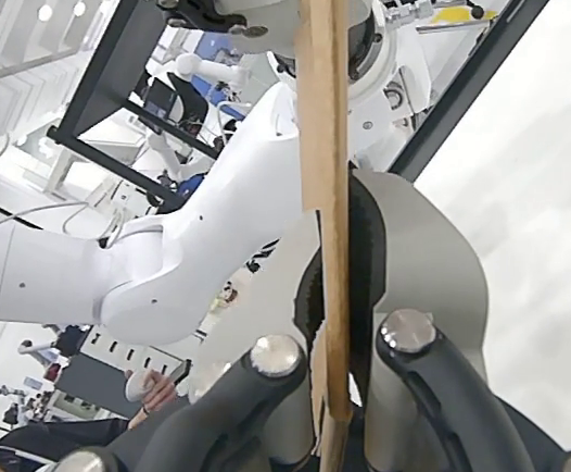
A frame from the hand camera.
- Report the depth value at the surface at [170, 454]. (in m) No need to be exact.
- Estimated at 0.07 metres.
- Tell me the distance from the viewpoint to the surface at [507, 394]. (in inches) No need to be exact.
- The surface at [507, 394] sits about 13 inches away.
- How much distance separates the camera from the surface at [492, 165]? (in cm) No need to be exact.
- 47 centimetres or so.
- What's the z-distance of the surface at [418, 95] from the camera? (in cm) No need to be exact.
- Its depth is about 37 centimetres.
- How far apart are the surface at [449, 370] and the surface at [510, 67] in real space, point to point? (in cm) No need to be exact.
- My estimate is 53 centimetres.
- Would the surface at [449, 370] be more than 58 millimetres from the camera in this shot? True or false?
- True
